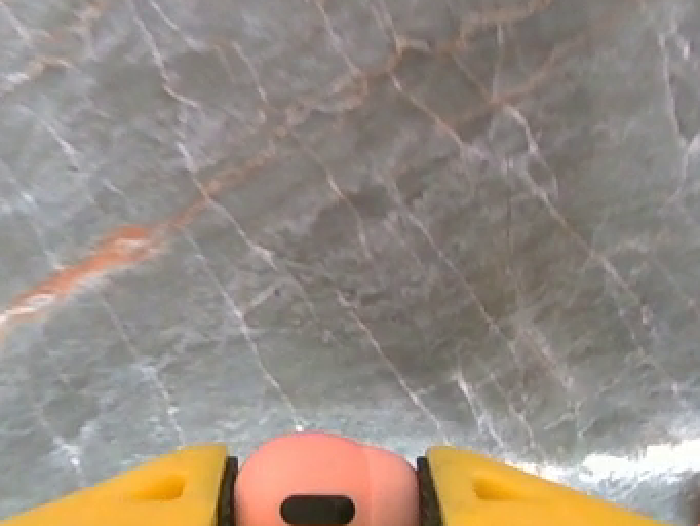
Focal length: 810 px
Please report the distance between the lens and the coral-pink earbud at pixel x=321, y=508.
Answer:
84 mm
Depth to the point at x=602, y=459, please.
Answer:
124 mm
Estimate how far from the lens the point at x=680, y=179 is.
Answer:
113 mm
